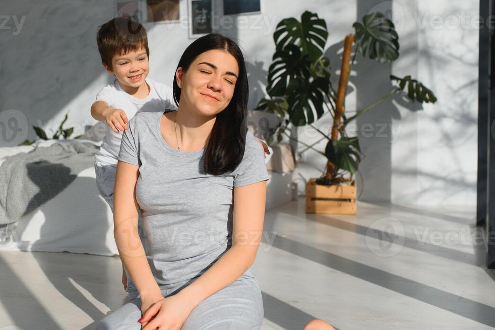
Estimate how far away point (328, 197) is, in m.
4.297
